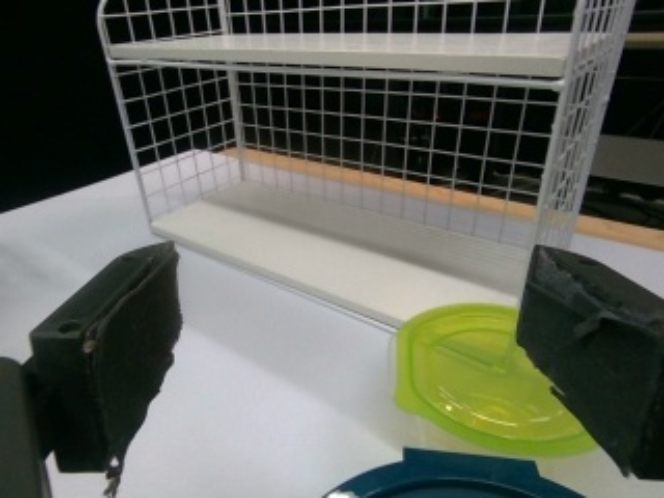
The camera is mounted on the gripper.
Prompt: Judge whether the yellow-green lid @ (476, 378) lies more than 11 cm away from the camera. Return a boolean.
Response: True

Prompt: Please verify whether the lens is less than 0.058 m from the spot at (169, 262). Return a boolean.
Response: False

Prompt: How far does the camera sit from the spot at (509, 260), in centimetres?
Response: Its depth is about 41.2 cm.

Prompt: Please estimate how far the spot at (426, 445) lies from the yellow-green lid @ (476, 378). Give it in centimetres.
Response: Estimated: 5.8 cm.

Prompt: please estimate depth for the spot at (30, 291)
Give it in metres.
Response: Depth: 0.407 m.

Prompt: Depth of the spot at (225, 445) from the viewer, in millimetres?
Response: 263 mm, roughly.

